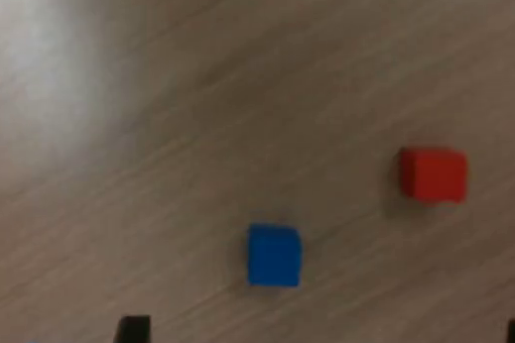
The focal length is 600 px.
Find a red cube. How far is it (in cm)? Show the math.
Location: (433, 172)
Edge pixels: (434, 148), (434, 202)
Apparent size = 202 − 148 = 54 px
Physical size ≈ 2.8 cm
Distance = focal length × physical size / apparent size = 600 × 2.8 / 54 = 31.1 cm
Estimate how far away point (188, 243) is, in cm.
34.4
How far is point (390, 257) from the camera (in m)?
0.341
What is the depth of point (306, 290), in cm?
34.3
